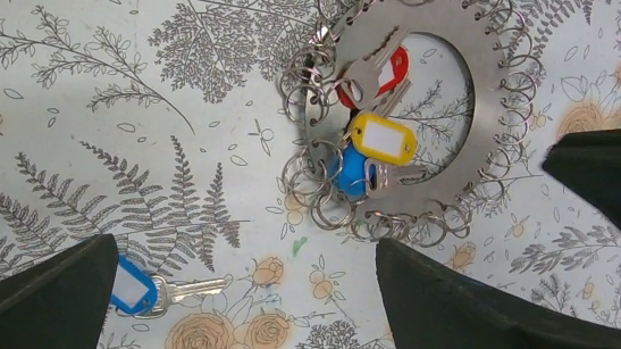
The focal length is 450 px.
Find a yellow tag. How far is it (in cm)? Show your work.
Location: (379, 138)
Edge pixels: (376, 157), (390, 121)
Span in pixels = sqrt((390 - 376)^2 + (157 - 121)^2) = 39 px
Actual span ≈ 2.2 cm
Depth = focal length * actual span / span in pixels = 450 * 2.2 / 39 = 25.4 cm
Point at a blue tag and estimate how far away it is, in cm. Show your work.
Location: (135, 290)
Edge pixels: (130, 314), (140, 269)
Span in pixels = sqrt((140 - 130)^2 + (314 - 269)^2) = 46 px
Actual span ≈ 2.4 cm
Depth = focal length * actual span / span in pixels = 450 * 2.4 / 46 = 23.5 cm
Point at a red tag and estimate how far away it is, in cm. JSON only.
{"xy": [395, 72], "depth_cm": 24.9}
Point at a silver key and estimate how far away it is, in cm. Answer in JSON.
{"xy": [170, 293], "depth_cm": 24.4}
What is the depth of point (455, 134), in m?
0.274
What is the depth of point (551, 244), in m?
0.322
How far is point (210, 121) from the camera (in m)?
0.228
